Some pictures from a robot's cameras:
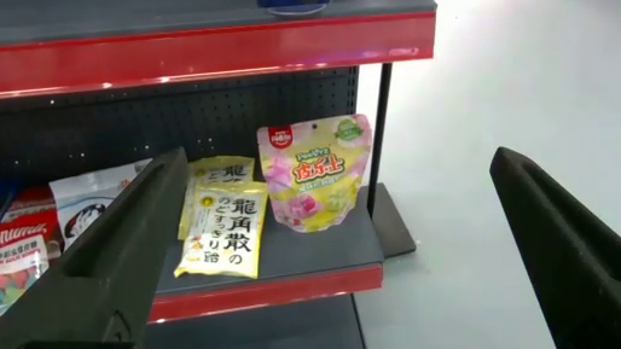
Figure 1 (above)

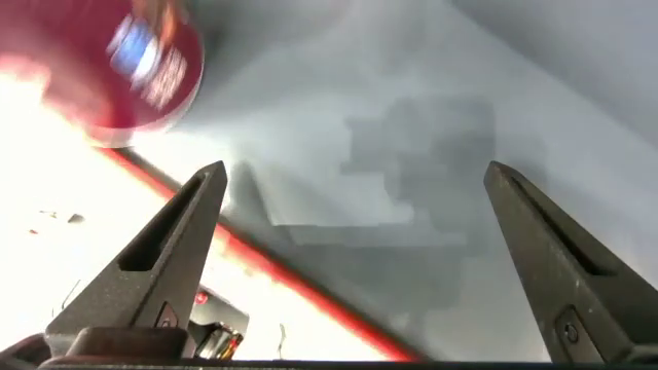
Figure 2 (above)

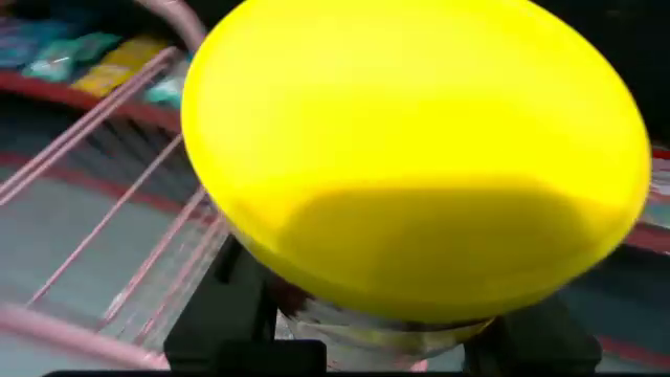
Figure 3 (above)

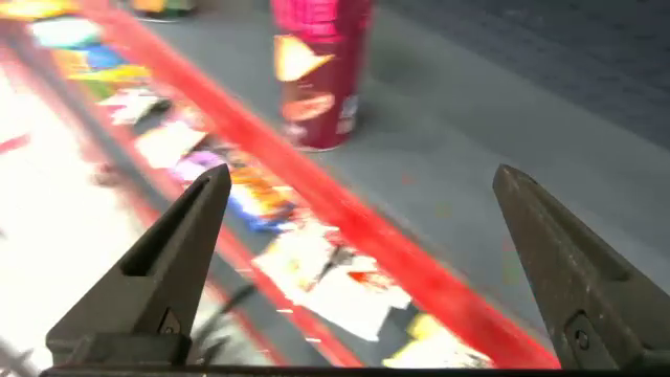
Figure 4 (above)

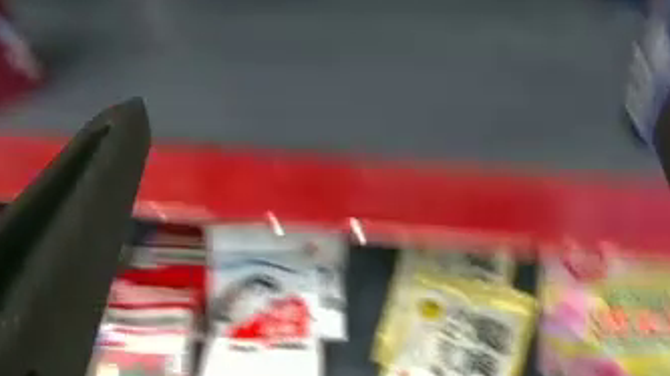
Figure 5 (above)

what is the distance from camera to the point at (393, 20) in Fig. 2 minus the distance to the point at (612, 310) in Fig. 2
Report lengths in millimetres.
95

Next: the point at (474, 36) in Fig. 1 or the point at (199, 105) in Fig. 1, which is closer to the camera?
point at (199, 105) in Fig. 1

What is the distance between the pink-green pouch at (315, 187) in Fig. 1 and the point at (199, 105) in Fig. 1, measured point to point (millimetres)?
274

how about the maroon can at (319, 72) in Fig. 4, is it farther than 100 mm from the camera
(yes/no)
yes

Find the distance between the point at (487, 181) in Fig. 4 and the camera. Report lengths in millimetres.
318

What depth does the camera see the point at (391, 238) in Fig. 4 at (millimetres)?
271

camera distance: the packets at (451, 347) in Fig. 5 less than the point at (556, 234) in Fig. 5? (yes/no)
no

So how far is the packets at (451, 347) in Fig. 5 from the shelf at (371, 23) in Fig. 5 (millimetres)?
395

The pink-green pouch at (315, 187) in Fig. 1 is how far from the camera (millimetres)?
643

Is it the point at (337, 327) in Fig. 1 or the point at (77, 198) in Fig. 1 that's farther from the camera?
point at (337, 327) in Fig. 1

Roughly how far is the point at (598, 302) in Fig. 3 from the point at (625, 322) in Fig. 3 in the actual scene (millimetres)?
78

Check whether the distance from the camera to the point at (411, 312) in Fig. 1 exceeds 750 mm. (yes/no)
yes

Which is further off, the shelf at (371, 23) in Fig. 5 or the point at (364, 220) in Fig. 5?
shelf at (371, 23) in Fig. 5

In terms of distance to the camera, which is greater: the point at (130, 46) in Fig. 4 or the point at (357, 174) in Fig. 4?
point at (130, 46) in Fig. 4

